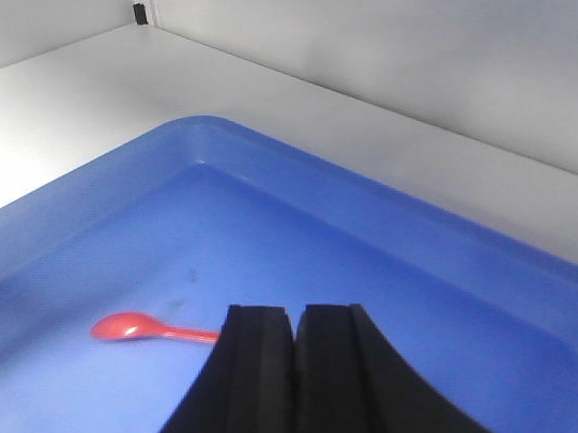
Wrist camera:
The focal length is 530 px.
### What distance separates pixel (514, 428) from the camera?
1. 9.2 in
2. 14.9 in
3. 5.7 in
1

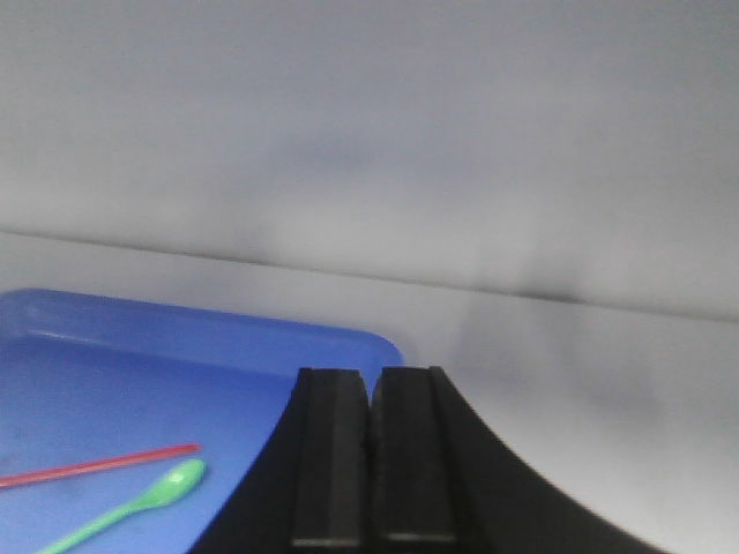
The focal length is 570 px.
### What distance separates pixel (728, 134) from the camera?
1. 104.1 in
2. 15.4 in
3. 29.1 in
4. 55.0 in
2

